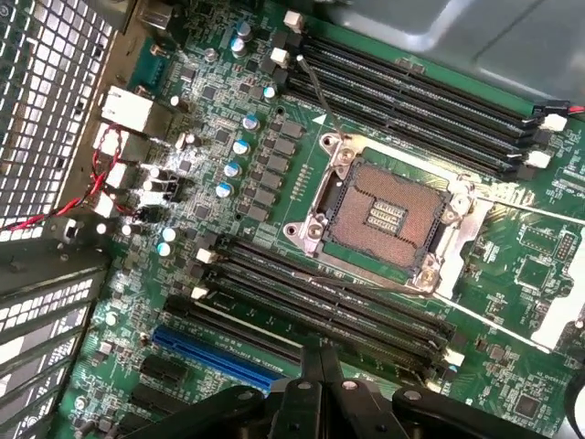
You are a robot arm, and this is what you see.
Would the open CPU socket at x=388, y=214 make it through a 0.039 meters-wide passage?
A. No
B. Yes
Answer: A
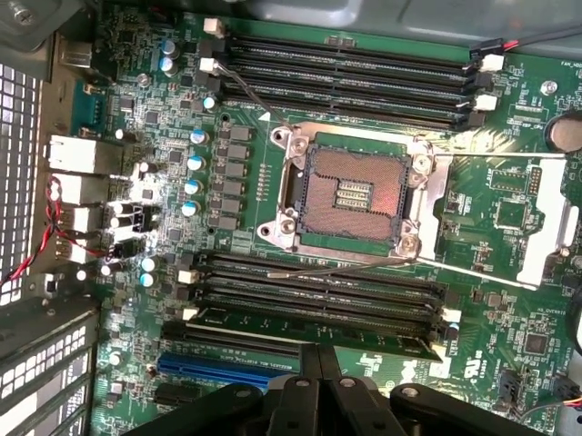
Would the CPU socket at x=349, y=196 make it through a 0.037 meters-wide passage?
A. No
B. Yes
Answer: A
